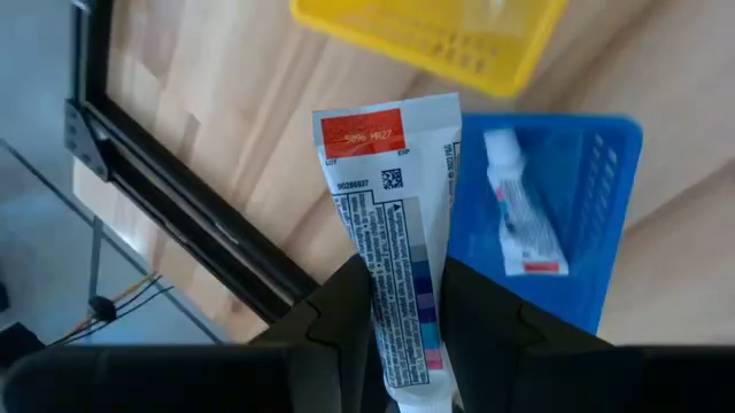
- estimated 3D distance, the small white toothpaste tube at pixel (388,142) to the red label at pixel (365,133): 0.6 cm
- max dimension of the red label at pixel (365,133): 1.8 cm
